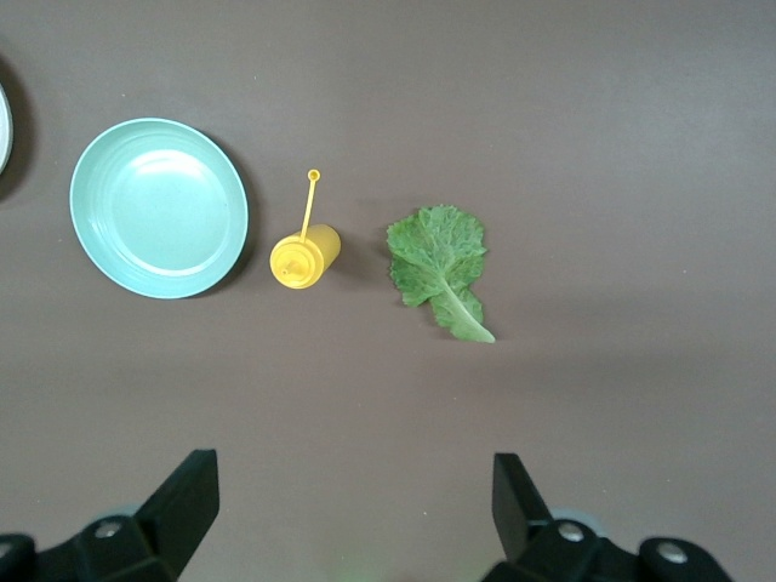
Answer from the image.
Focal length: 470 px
Q: Work out how far the gripper fingertips are from the yellow squeeze bottle. Answer in cm. No need to be exact. Write numbers in words.
A: twenty-six centimetres
Q: How far are the tips of the gripper jaws from the green lettuce leaf? Answer in cm. No need to be exact. Write numbers in words.
A: thirty-nine centimetres
